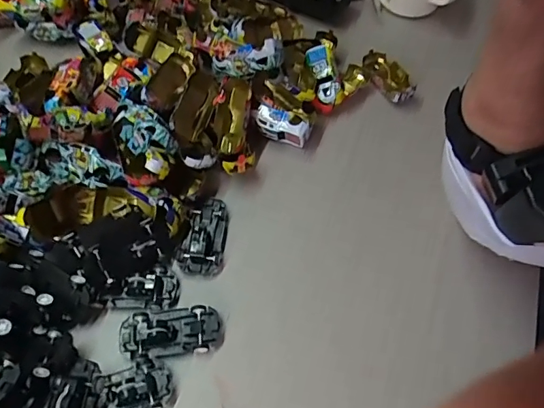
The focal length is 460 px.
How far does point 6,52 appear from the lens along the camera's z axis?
0.453m

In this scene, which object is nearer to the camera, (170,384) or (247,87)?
(170,384)

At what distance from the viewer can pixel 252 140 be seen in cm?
39.7

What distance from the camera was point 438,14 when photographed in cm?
50.4

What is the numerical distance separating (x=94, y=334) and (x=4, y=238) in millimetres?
90

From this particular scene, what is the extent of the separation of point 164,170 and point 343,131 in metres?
0.168

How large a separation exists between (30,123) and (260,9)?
0.275 metres

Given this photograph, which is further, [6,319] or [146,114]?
[146,114]

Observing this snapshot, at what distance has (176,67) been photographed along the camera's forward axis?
40.2 cm

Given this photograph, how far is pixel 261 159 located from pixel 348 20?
0.756 feet

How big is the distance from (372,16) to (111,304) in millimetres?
412

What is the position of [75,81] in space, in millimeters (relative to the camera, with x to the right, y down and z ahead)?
(-146, -92, 344)

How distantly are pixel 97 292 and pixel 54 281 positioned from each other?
0.093 feet

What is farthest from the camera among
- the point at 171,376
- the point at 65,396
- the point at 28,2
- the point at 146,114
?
the point at 28,2

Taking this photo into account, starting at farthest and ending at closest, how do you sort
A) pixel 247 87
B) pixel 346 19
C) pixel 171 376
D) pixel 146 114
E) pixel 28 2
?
pixel 346 19 > pixel 28 2 > pixel 247 87 > pixel 146 114 > pixel 171 376

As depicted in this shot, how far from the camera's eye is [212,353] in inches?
11.76

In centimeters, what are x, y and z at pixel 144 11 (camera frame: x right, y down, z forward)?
(-12.8, -19.2, 46.1)

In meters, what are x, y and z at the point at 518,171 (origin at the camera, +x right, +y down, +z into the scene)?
(0.115, -0.015, 0.213)

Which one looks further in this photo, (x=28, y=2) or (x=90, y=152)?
(x=28, y=2)

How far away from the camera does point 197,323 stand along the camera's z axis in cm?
30.5

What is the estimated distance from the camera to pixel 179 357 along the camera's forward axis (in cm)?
29.4

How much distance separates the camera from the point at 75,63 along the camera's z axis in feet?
1.156

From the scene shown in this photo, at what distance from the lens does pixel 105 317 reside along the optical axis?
31.1 centimetres
